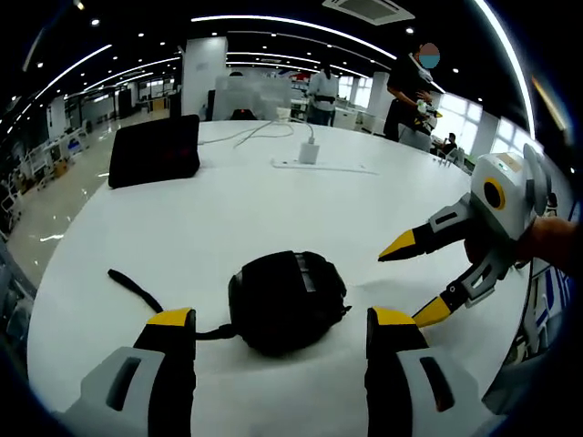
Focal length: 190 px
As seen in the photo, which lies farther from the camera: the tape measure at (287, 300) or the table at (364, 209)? The table
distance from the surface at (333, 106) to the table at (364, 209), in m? 2.829 m
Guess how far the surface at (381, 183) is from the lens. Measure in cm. 46.8 cm
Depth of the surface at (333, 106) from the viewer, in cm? 249.9 cm
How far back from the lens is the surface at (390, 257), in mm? 194 mm
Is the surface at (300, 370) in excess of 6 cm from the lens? Yes
